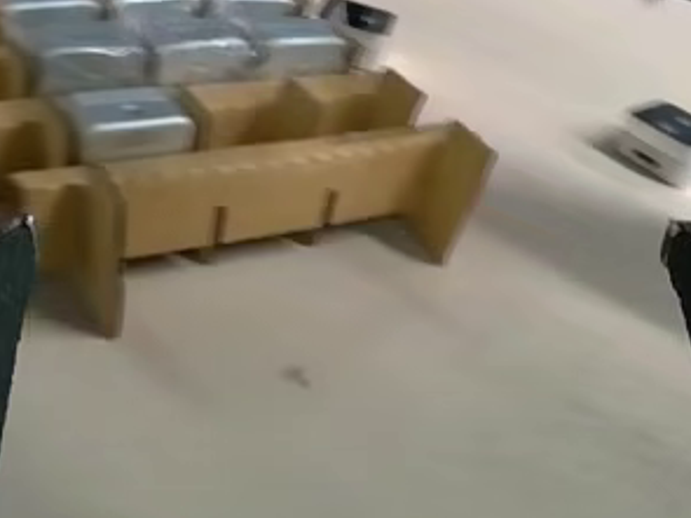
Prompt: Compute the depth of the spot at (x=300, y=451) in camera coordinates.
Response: 257 mm.

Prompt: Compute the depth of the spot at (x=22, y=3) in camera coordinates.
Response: 346 mm.

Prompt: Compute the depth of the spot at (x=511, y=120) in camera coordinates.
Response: 470 mm.

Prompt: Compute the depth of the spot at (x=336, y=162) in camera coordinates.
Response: 326 mm.

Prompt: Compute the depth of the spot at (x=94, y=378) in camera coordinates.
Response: 258 mm.

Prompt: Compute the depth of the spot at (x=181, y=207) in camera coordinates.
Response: 298 mm.

